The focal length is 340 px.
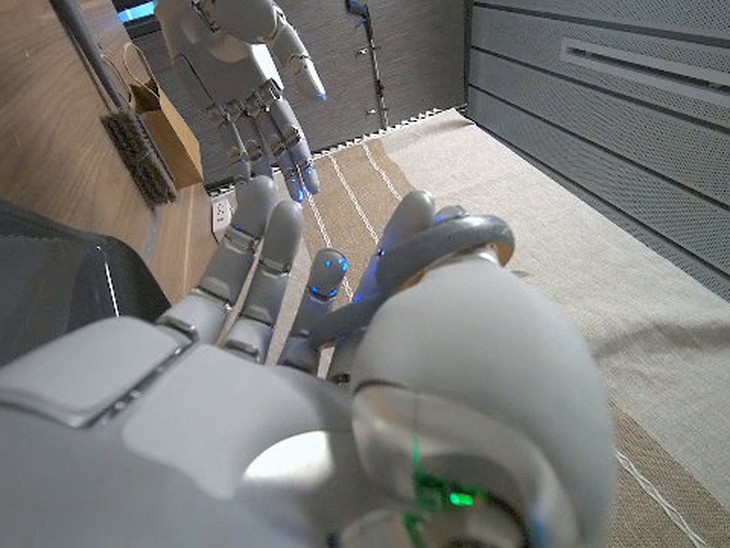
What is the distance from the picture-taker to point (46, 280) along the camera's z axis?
0.262 meters

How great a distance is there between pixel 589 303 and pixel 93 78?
0.847m

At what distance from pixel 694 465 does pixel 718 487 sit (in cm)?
2.6

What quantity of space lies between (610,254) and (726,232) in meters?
0.923

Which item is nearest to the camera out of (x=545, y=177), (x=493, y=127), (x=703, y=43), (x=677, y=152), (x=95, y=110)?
(x=95, y=110)

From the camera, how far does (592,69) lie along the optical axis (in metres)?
1.483

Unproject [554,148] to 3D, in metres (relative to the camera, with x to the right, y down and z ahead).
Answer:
(0.934, -0.574, 1.768)

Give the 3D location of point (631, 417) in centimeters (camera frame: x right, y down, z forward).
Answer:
(36.2, 18.2, 48.0)

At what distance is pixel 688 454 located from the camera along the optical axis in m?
0.444

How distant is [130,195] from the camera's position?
46.8 cm

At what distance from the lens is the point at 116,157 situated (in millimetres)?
467

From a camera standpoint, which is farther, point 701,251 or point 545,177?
point 701,251

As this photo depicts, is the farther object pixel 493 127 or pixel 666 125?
pixel 493 127

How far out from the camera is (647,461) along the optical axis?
444 millimetres

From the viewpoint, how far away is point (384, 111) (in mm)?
2076

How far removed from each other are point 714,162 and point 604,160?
0.380 metres

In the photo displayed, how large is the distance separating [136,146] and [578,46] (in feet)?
5.724

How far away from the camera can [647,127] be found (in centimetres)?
135.1

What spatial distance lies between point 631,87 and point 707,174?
0.395 meters

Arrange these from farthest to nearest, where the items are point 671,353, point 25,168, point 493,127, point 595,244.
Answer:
point 493,127, point 595,244, point 671,353, point 25,168

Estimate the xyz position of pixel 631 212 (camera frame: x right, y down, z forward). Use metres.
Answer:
(1.104, -0.234, 1.491)

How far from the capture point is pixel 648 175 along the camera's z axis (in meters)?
1.394

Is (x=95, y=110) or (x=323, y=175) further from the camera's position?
(x=323, y=175)
